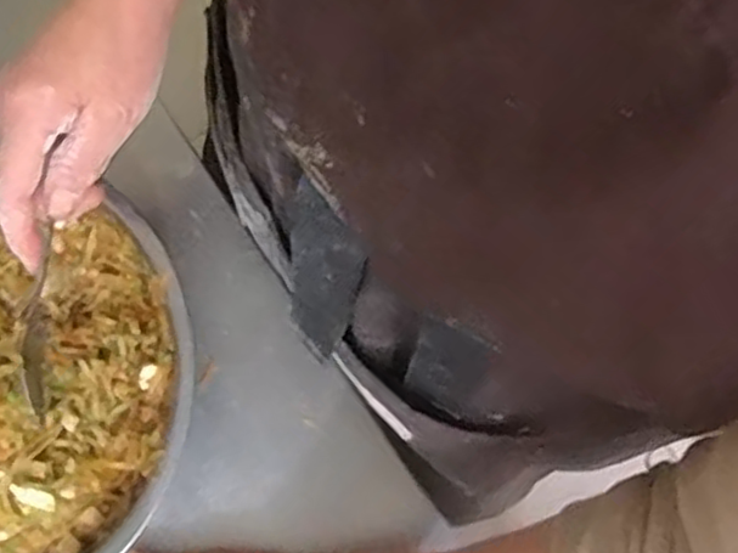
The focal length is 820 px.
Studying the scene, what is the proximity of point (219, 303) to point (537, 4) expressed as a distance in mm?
370

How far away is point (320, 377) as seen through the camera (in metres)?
0.490

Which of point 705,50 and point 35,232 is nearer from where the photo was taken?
point 705,50

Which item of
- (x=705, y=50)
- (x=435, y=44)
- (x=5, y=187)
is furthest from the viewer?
(x=5, y=187)

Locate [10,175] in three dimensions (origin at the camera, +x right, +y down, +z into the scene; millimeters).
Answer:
(-163, -46, 359)

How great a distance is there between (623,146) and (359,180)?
0.079 m

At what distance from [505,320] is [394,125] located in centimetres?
5.7

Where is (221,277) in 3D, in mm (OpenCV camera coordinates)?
(-95, 1, 515)

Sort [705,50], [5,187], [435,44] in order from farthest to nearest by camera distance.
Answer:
[5,187]
[435,44]
[705,50]

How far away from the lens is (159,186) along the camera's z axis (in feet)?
1.713

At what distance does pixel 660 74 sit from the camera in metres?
0.156

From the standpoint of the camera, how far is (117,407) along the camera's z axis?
0.425m

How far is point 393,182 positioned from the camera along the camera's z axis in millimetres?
215

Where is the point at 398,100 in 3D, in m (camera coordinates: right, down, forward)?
(0.006, -0.043, 0.204)

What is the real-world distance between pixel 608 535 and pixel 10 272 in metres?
0.325

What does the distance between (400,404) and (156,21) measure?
0.678ft

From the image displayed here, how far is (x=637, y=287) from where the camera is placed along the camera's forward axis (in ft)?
0.591

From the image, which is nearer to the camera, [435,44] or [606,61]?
[606,61]

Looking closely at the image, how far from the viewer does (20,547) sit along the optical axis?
38.6 centimetres

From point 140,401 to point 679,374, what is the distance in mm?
308

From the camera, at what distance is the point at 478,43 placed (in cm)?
18.2

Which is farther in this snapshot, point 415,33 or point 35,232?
point 35,232

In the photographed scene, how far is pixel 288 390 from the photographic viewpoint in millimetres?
487
